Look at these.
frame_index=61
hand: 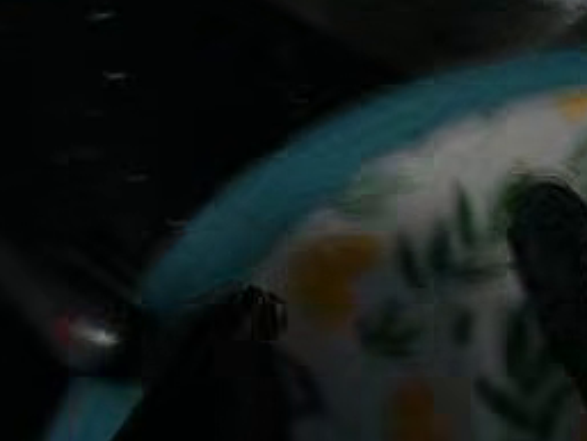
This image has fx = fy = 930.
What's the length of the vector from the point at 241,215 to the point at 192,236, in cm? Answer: 0.8 centimetres or so.
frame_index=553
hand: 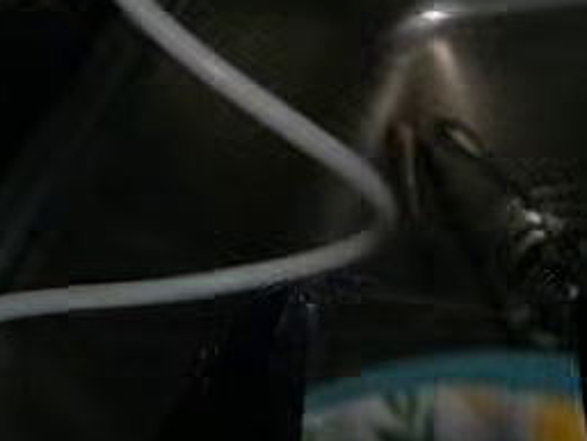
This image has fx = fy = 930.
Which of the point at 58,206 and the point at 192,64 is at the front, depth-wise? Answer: The point at 192,64 sits closer.
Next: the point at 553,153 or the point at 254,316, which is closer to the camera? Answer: The point at 254,316 is in front.
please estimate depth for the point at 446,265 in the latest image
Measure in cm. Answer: I'd say 53.8 centimetres.
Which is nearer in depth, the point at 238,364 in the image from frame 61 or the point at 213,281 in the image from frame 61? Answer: The nearer one is the point at 238,364 in the image from frame 61.
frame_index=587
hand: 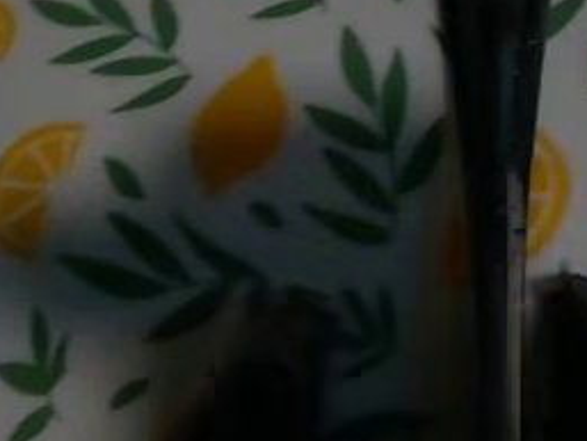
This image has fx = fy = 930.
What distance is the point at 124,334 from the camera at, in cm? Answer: I'd say 12.0 centimetres.
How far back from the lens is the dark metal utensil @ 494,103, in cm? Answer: The camera is 11.0 centimetres from the dark metal utensil @ 494,103.
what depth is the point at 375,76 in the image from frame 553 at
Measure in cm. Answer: It's 62.8 centimetres away.
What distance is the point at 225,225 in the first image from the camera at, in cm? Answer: Looks like 14.8 centimetres.
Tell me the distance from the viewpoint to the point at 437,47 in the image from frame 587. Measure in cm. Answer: 12.2 centimetres or so.
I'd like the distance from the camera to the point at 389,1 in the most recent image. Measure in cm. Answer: About 12.8 centimetres from the camera.
